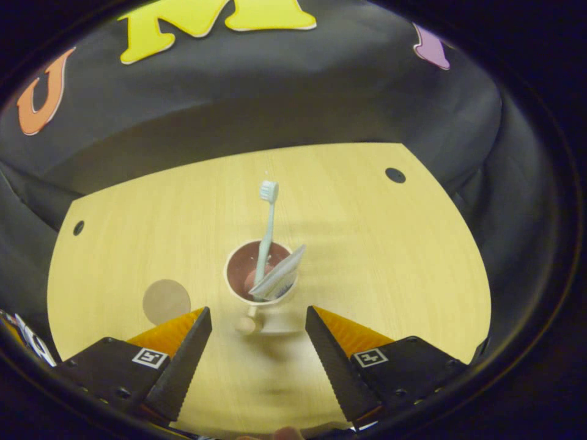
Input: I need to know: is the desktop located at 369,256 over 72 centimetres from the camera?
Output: No
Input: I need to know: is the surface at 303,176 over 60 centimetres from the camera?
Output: No
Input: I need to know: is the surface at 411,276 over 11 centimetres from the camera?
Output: Yes
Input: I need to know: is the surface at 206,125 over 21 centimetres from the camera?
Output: Yes
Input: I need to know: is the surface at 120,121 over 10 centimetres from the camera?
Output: Yes
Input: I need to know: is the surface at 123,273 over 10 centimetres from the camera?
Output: Yes
